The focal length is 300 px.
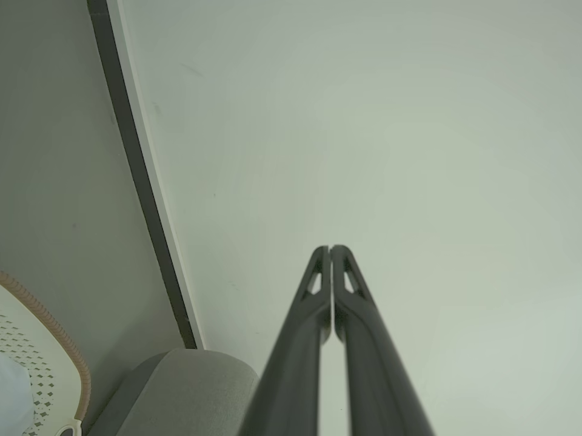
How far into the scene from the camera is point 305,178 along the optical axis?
0.715 m

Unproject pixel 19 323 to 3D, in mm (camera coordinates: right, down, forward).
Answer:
(-340, 132, 384)

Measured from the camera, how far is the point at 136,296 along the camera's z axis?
2.571 feet

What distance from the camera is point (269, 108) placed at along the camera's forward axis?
66.1 cm

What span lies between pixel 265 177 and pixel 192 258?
33.0 centimetres

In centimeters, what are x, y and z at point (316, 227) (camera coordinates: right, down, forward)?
(6.9, 2.7, 76.7)

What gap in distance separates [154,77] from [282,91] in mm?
278

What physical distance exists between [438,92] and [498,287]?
56.6cm

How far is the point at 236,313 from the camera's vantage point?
3.043ft

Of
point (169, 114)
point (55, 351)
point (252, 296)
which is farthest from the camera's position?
point (252, 296)

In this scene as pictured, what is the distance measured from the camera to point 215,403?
624mm

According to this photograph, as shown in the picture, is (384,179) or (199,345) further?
(199,345)

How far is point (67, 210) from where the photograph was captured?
59.0 cm

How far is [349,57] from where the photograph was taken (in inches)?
23.53

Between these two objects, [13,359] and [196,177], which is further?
[196,177]

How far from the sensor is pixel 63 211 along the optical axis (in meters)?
0.581

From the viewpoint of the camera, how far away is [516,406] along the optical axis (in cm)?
95.8

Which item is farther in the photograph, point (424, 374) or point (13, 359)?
point (424, 374)

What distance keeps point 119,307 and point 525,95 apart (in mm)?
1021

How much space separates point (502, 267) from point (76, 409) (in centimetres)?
95.5

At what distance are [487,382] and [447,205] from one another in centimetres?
72.1

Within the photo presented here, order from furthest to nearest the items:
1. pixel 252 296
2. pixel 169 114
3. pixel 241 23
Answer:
pixel 252 296 > pixel 169 114 > pixel 241 23

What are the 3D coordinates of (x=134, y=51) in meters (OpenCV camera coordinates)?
(-0.324, -0.347, 0.654)
